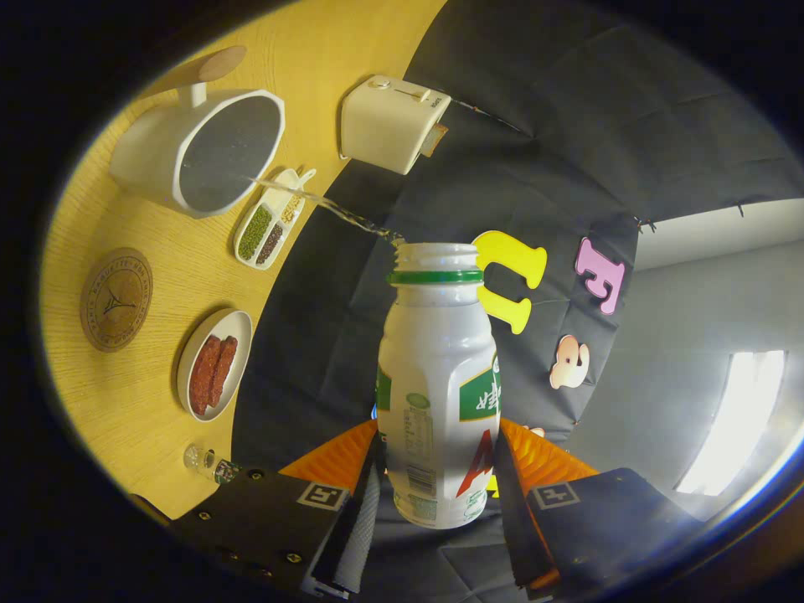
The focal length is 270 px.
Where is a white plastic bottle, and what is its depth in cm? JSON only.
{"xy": [438, 371], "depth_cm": 9.3}
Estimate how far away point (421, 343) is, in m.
0.095
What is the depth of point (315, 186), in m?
0.484
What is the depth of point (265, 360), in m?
0.635
